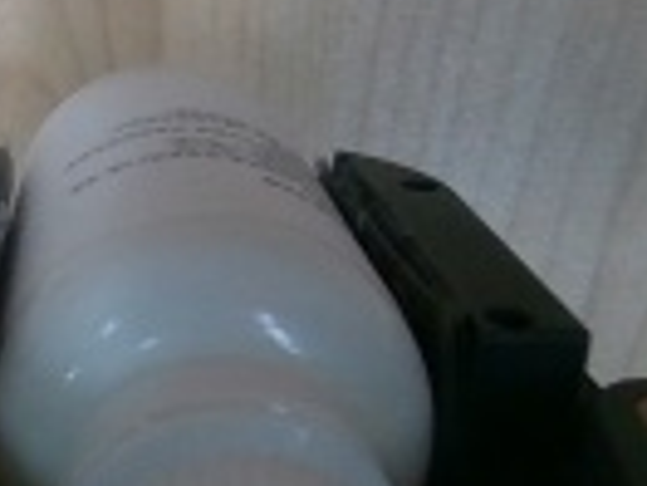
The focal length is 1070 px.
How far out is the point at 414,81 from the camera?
0.14 m

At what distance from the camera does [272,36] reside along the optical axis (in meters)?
0.14

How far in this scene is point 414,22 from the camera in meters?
0.14

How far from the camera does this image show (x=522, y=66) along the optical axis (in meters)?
0.15

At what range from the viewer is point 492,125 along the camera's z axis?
0.494 feet

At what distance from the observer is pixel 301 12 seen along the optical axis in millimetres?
137

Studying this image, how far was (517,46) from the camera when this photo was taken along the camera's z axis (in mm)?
146

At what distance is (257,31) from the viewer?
137 mm

